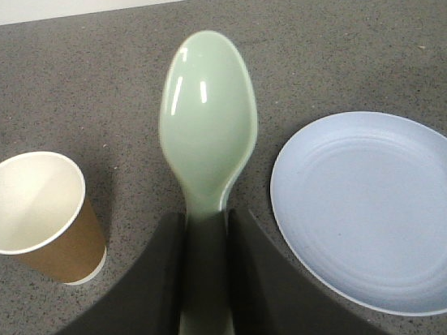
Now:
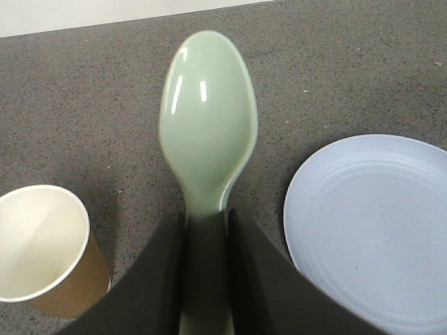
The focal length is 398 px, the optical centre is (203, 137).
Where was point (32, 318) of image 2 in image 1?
[31, 282]
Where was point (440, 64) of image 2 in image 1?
[423, 47]
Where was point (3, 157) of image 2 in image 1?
[3, 137]
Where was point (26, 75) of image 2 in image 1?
[25, 61]
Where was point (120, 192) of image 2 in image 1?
[115, 168]
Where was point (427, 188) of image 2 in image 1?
[409, 162]
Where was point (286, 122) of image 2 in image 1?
[275, 102]
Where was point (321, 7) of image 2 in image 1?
out of view
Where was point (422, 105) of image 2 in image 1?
[405, 86]
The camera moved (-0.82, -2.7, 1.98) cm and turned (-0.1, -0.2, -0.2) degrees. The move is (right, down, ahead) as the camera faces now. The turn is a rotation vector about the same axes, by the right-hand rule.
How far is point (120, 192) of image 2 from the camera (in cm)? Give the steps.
In image 1: (115, 168)
Lens distortion: small
Corrected for the turn = (115, 168) rotated by (0.1, 0.2, 0.2) degrees = (116, 167)
Shift in y = 167 − 192 = -25 px
Pixels from centre = 167 − 137 = 30 px
Depth = (focal length × move down − pixels from centre × move ahead) ÷ shift = (398 × (-2.7) − 30 × 1.98) ÷ (-25) = (-1074.6 − 59.4) ÷ (-25) = -1134 ÷ (-25) = 45.4 cm
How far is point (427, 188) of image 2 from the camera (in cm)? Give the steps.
In image 1: (409, 162)
Lens distortion: small
Corrected for the turn = (409, 162) rotated by (0.1, 0.2, 0.2) degrees = (411, 162)
Shift in y = 162 − 188 = -26 px
Pixels from centre = 162 − 137 = 25 px
Depth = (focal length × move down − pixels from centre × move ahead) ÷ shift = (398 × (-2.7) − 25 × 1.98) ÷ (-26) = (-1074.6 − 49.5) ÷ (-26) = -1124.1 ÷ (-26) = 43.2 cm
